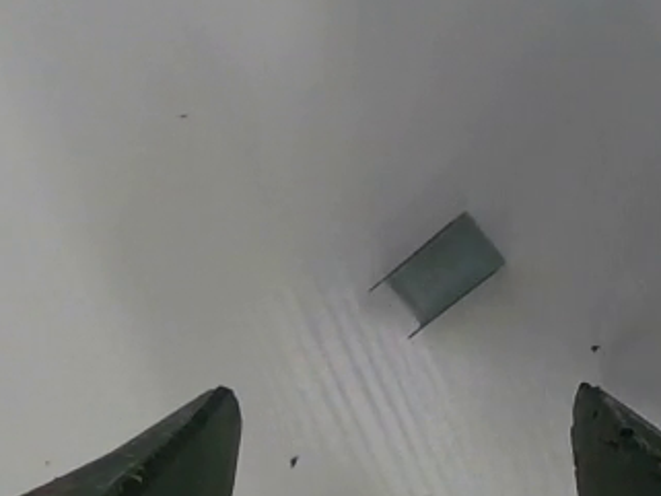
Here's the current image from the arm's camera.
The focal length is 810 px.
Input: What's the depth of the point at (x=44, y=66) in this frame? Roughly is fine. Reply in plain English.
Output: The range from the camera to the point at (x=44, y=66) is 18 cm.
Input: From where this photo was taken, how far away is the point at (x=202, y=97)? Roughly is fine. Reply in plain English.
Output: The z-distance from the camera to the point at (x=202, y=97) is 17 cm.
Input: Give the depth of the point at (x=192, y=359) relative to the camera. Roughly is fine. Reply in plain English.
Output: The range from the camera to the point at (x=192, y=359) is 19 cm.
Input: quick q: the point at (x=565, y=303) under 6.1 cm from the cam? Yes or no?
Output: no
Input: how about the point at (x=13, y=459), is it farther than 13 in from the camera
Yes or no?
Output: no
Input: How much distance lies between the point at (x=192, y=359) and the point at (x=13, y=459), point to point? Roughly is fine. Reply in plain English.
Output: In the real scene, the point at (x=192, y=359) and the point at (x=13, y=459) are separated by 7 cm, point to point.
